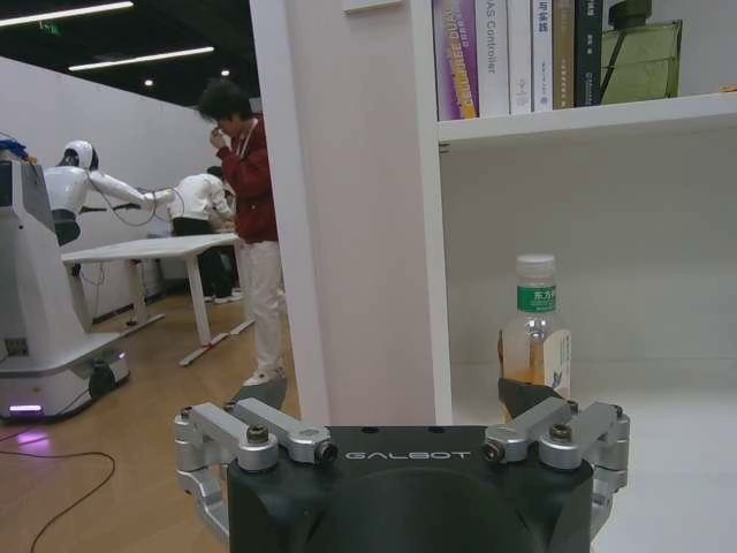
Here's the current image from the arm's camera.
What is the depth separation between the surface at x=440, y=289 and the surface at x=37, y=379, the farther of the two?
1.7 meters.
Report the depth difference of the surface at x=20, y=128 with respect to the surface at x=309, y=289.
2.7 meters.
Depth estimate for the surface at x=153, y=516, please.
1.6 meters.
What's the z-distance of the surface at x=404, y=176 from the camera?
0.7 meters.
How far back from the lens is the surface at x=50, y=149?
3.7 meters.
